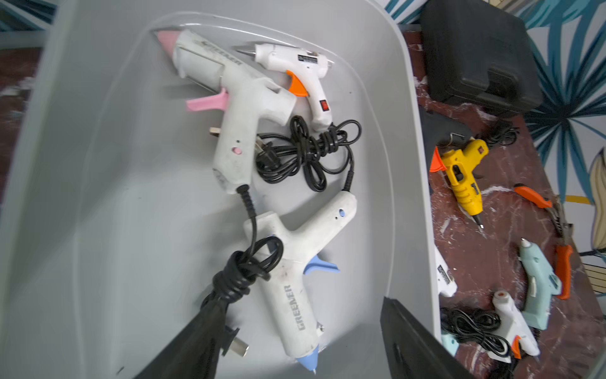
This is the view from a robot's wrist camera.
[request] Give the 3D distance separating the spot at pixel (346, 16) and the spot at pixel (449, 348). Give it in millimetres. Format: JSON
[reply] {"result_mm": 432}
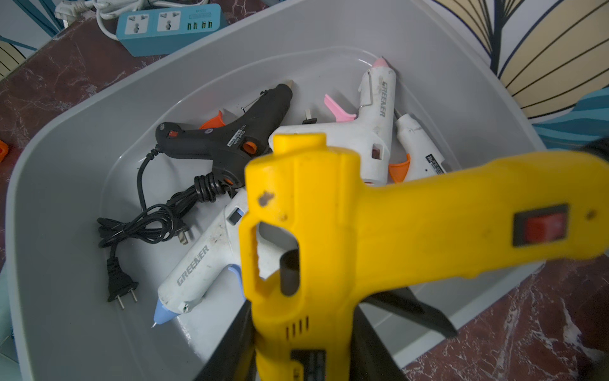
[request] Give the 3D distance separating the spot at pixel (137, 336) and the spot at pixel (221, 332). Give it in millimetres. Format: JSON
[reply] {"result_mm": 93}
